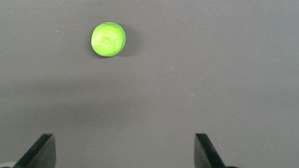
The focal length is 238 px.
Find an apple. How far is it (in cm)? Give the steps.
Location: (108, 39)
Opposite edges: (90, 39), (126, 39)
Apparent size = 126 − 90 = 36 px
True size ≈ 7.5 cm
Distance from the camera = focal length × true size ÷ apparent size = 238 × 7.5 ÷ 36 = 49.6 cm
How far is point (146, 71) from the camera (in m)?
0.582
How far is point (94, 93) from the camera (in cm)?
59.2
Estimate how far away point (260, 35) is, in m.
0.566
